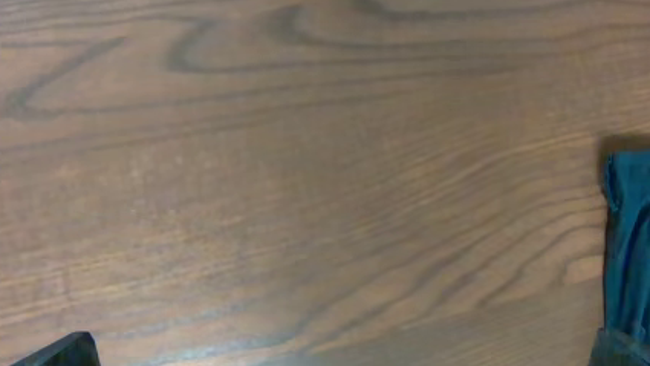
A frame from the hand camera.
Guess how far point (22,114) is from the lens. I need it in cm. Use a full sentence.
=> Looking through the camera, point (22,114) is about 40.5 cm away.
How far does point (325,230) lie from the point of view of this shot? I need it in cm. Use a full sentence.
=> The distance from the camera to point (325,230) is 40.5 cm.
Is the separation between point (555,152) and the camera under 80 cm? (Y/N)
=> Y
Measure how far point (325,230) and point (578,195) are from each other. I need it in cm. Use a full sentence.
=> The actual distance between point (325,230) and point (578,195) is close to 22.3 cm.
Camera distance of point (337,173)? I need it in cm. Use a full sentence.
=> In camera coordinates, point (337,173) has a depth of 41.3 cm.
